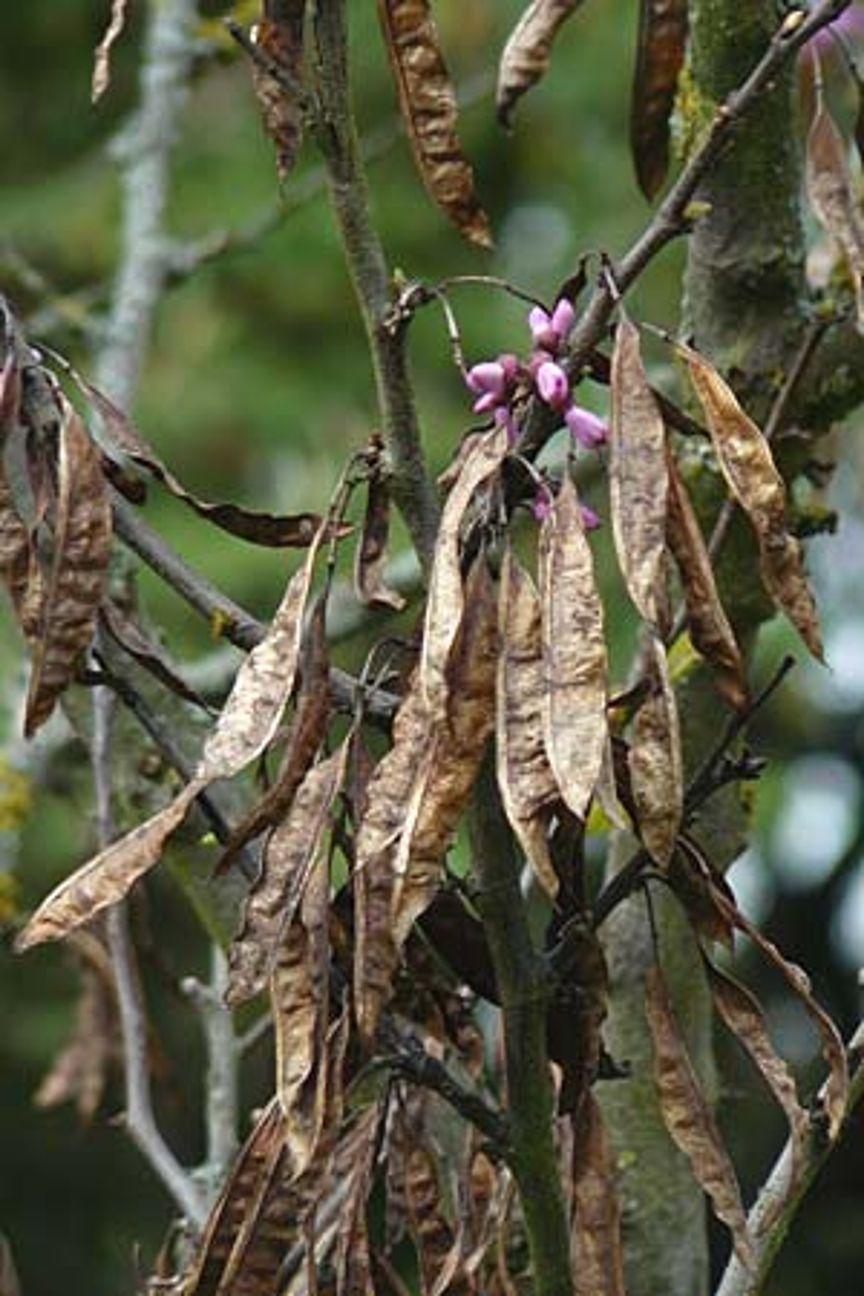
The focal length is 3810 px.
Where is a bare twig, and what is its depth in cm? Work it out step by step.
Pixel: (133, 989)
Edge pixels: (93, 695), (197, 1225)
Apparent size = sqrt((197 - 93)^2 + (1225 - 695)^2) = 540 px
Real size ≈ 17.4 cm
Depth = focal length * real size / apparent size = 3810 * 17.4 / 540 = 122.8 cm
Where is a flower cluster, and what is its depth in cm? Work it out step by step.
Pixel: (542, 384)
Edge pixels: (531, 309), (588, 528)
Apparent size = sqrt((588 - 531)^2 + (528 - 309)^2) = 226 px
Real size ≈ 5.7 cm
Depth = focal length * real size / apparent size = 3810 * 5.7 / 226 = 96.1 cm
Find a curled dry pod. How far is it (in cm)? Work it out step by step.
Pixel: (214, 764)
Edge pixels: (24, 948), (315, 548)
Apparent size = sqrt((315 - 24)^2 + (948 - 548)^2) = 495 px
Real size ≈ 12.2 cm
Depth = focal length * real size / apparent size = 3810 * 12.2 / 495 = 93.9 cm
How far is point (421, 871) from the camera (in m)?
0.901
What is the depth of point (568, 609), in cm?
91.0
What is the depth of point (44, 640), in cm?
95.1
